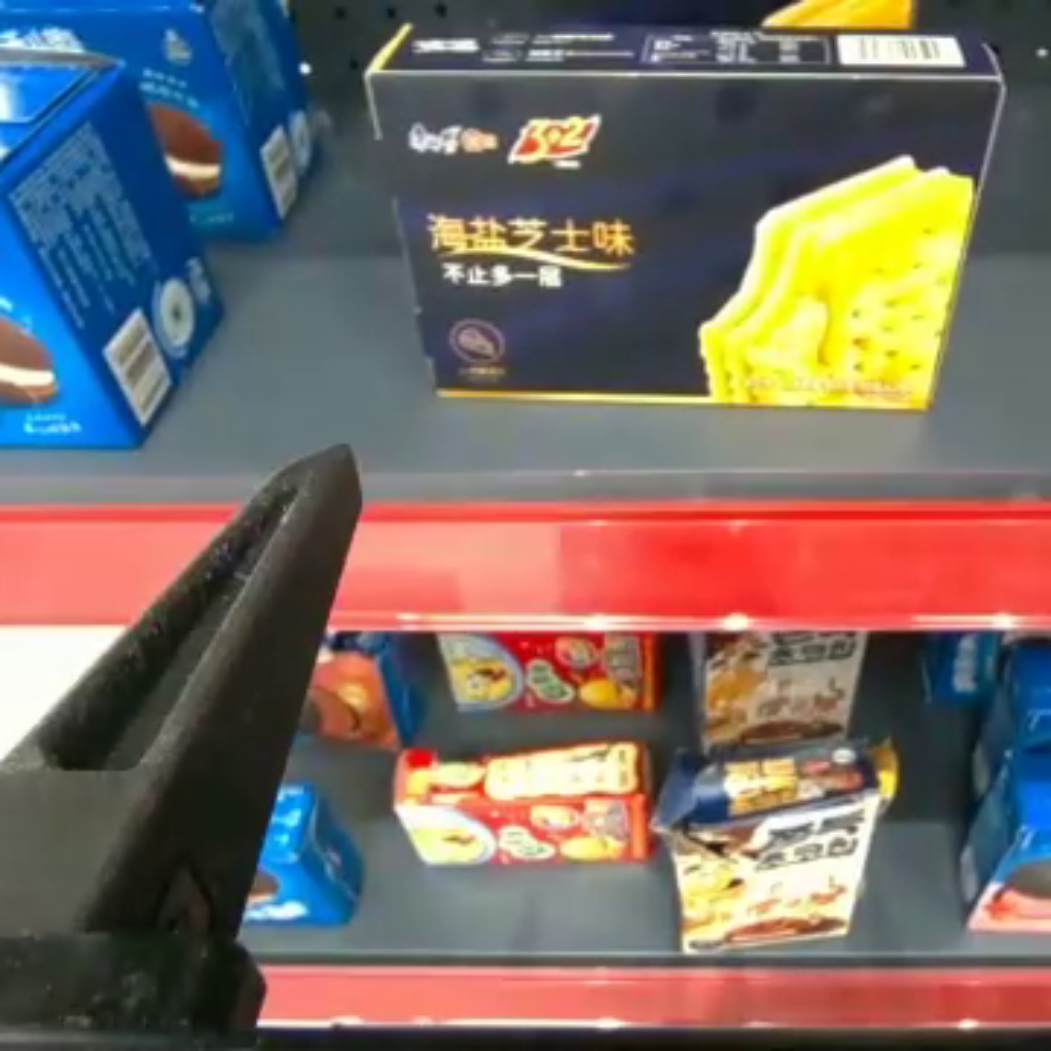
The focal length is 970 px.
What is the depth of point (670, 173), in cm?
26.2
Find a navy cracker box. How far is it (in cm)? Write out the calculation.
Location: (687, 220)
Edges: (394, 202), (972, 220)
Span in pixels = √((972 - 394)² + (220 - 202)²) = 578 px
Physical span ≈ 16.3 cm
Depth = focal length · physical span / span in pixels = 970 · 16.3 / 578 = 27.4 cm
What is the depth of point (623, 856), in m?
0.642
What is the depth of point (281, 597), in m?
0.106
